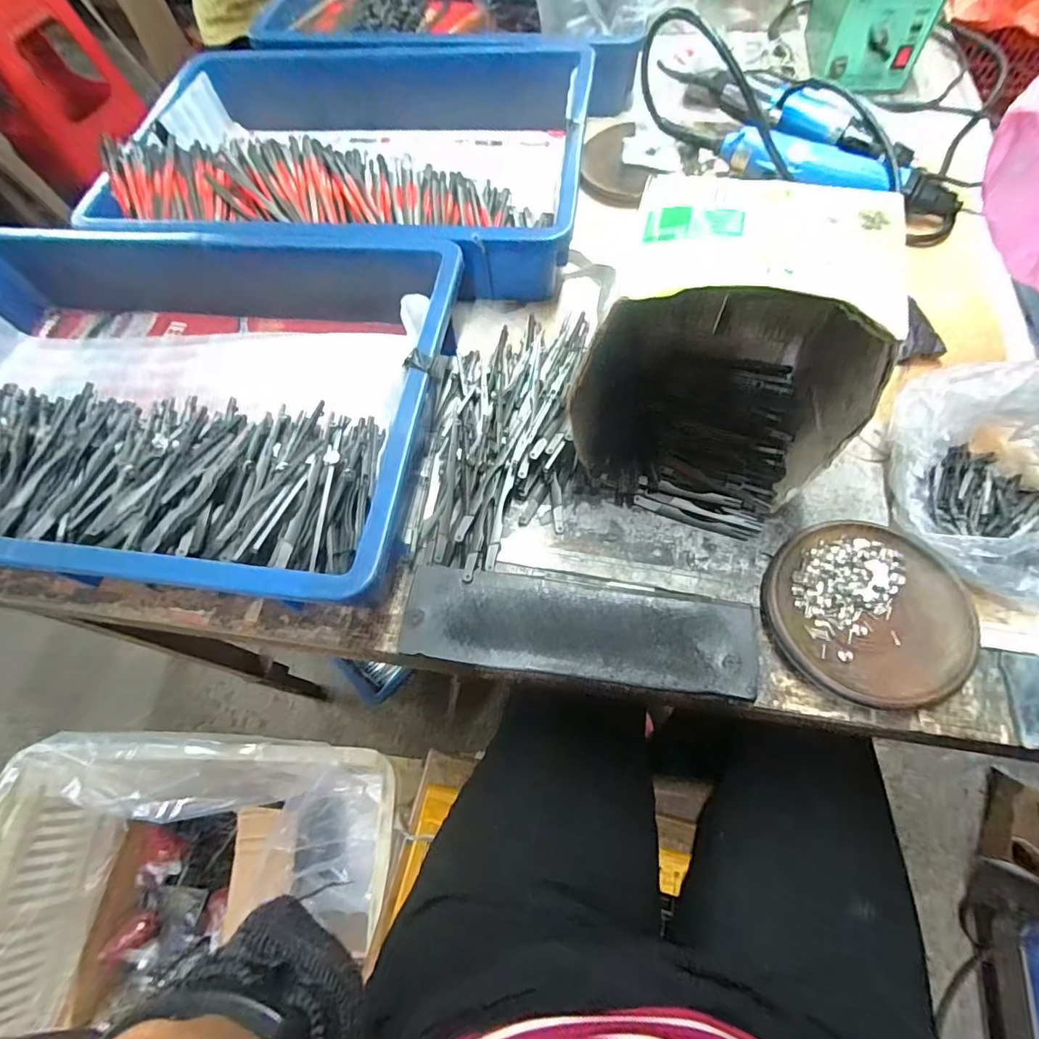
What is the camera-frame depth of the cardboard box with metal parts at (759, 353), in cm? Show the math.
Opposite edges: (755, 181), (755, 530)
Physical size across the view ≈ 20.4 cm
Apparent size = 530 - 181 = 349 px
Focal length ≈ 520 px
Depth = focal length × physical size / apparent size = 520 × 20.4 / 349 = 30.4 cm
